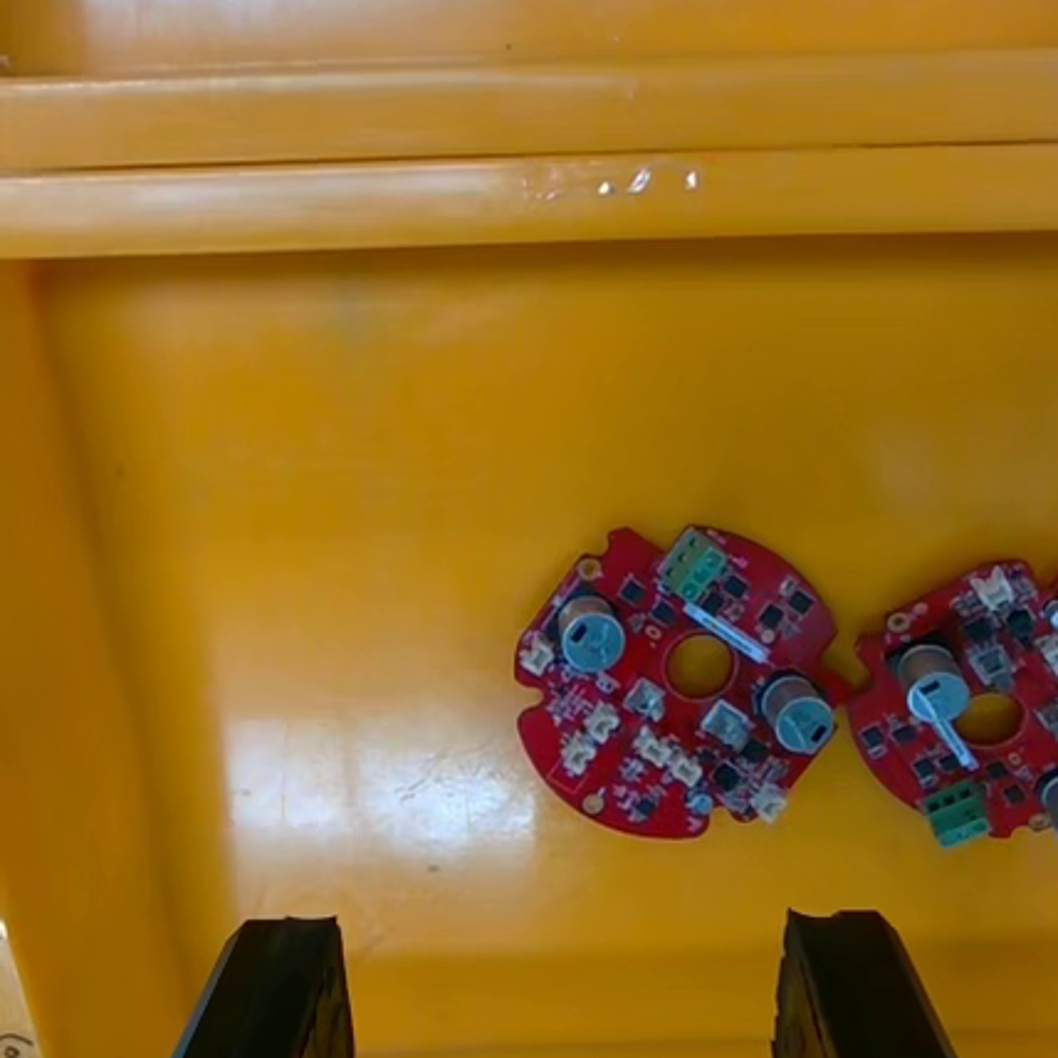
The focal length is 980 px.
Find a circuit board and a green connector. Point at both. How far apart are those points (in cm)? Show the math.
Circuit board: at (619, 745), depth ~ 27.0 cm
Green connector: at (962, 812), depth ~ 28.5 cm
Offset in the image plane ~ 10.5 cm
Depth offset = 28.5 - 27.0 = 1.5 cm
Distance = sqrt(offset in the image plane**2 + depth offset**2) = sqrt(10.5**2 + 1.5**2) = 10.6 cm
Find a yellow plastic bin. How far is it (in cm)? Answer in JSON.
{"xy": [359, 196], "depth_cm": 17.4}
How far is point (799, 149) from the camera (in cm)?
17.2
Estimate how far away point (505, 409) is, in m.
0.253
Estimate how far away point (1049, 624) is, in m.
0.260
